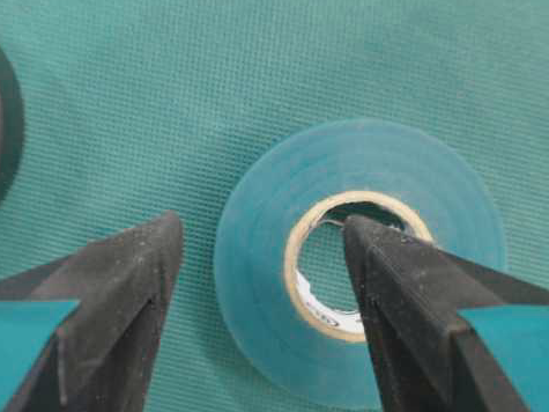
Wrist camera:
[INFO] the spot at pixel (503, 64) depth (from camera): 7.6 inches
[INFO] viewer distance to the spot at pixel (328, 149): 6.9 inches
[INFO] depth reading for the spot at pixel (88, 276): 4.6 inches
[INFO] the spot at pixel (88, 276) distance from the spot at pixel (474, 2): 5.0 inches
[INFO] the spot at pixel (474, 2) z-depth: 7.5 inches
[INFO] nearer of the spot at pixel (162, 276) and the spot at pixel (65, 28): The spot at pixel (162, 276)
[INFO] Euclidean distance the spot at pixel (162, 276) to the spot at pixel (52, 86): 2.8 inches
